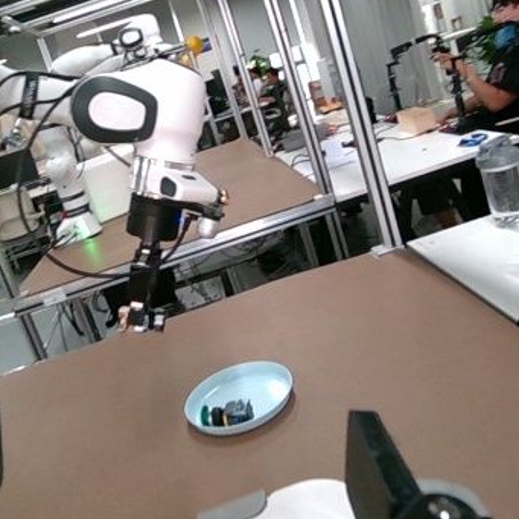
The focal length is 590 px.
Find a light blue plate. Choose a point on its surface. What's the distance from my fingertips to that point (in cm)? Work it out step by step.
Where the fingertips would meet: pixel (179, 422), depth ≈ 16.4 cm
Light blue plate: pixel (261, 381), depth ≈ 100.7 cm
Forward = object depth − fingertip depth = 100.7 − 16.4 = 84.3 cm
Right of the fingertips ≈ 8.4 cm
Down from the fingertips ≈ 23.7 cm
Total distance = √(forward² + right² + down²) = √(84.3² + 8.4² + 23.7²) = 88.0 cm
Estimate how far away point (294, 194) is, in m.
2.295
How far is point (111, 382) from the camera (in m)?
1.188
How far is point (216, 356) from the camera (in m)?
1.158
